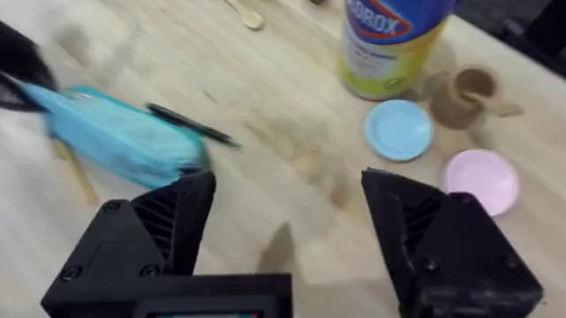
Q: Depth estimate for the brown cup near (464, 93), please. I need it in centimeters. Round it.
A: 37
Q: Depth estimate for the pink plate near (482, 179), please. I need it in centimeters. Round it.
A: 38
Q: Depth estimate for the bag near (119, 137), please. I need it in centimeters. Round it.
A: 36
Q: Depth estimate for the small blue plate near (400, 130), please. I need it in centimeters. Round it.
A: 40
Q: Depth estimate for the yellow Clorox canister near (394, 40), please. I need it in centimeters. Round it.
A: 30
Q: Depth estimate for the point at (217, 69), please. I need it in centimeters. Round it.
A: 46
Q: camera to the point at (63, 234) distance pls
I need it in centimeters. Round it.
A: 40
